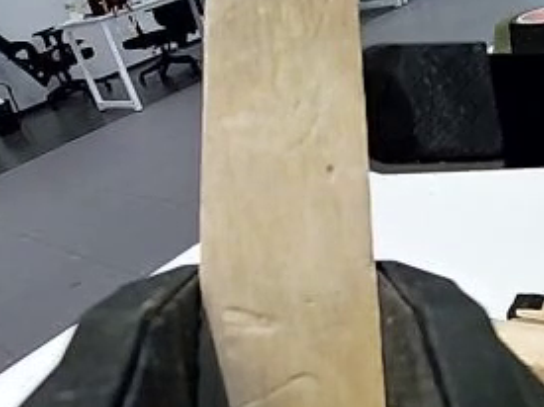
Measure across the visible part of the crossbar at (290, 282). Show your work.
Actual size ≈ 2.7 cm
Endpoints: (201, 284), (375, 281)
Apparent size = √((375 − 201)² + (284 − 281)²) = 174 px
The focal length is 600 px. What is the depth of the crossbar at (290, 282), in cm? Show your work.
Distance from the camera = focal length × actual size ÷ apparent size = 600 × 2.7 ÷ 174 = 9.3 cm
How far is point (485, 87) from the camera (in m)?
0.14
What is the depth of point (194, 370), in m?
0.09
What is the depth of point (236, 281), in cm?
9.2
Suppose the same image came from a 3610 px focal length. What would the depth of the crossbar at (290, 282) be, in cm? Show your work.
Distance from the camera = focal length × actual size ÷ apparent size = 3610 × 2.7 ÷ 174 = 56.0 cm
